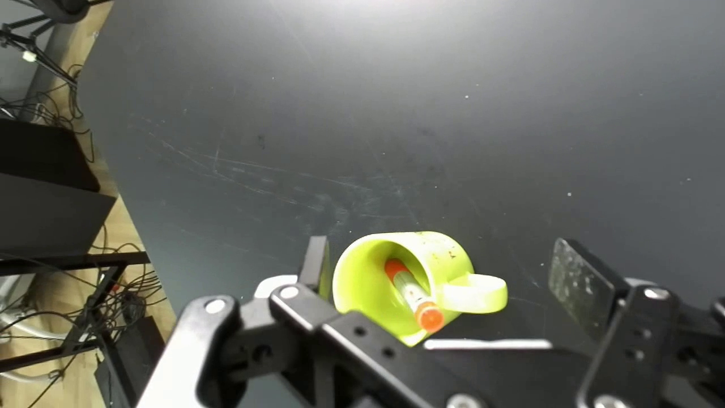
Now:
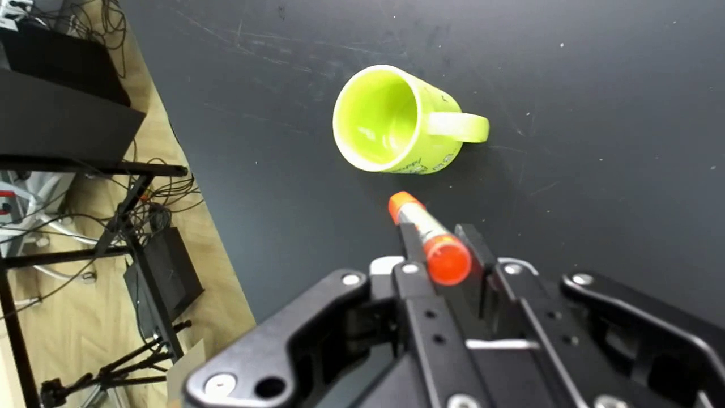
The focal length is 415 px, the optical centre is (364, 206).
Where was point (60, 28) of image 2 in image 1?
[24, 116]
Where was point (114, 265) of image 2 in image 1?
[84, 361]
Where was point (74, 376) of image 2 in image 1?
out of view
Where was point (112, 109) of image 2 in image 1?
[79, 198]
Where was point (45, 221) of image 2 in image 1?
[9, 322]
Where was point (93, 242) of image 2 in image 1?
[60, 340]
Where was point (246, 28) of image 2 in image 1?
[224, 154]
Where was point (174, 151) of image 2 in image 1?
hidden
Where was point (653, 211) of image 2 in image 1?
hidden
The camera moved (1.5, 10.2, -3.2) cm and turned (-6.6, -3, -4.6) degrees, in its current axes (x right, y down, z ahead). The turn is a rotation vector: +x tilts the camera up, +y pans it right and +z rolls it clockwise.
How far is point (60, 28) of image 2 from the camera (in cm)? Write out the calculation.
In image 1: (24, 116)
Lens distortion: small
Corrected for the turn = (24, 116) rotated by (6.6, 3, 4.6) degrees = (58, 43)
Shift in y = 43 - 28 = 15 px
Pixels from centre = 43 - 206 = -163 px
Depth = (focal length × move down - pixels from centre × move ahead) / shift = (415 × 10.2 - (-163) × (-3.2)) / 15 = (4233 - 521.6) / 15 = 3711.4 / 15 = 247.4 cm
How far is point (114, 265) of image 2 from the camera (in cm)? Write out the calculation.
In image 1: (84, 361)
Lens distortion: small
Corrected for the turn = (84, 361) rotated by (6.6, 3, 4.6) degrees = (114, 284)
Shift in y = 284 - 265 = 19 px
Pixels from centre = 284 - 206 = 78 px
Depth = (focal length × move down - pixels from centre × move ahead) / shift = (415 × 10.2 - 78 × (-3.2)) / 19 = (4233 - (-249.6)) / 19 = 4482.6 / 19 = 235.9 cm
